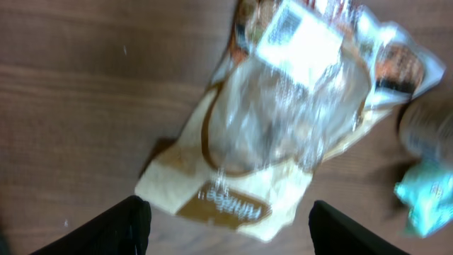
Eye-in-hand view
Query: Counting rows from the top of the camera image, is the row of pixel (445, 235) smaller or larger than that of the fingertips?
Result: Larger.
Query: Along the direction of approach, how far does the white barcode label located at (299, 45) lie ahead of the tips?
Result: Approx. 3.5in.
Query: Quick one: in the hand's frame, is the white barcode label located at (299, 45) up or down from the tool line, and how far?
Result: 2.1in up.
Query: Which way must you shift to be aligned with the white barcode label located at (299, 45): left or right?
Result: Right.
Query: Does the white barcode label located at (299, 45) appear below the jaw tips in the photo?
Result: No.
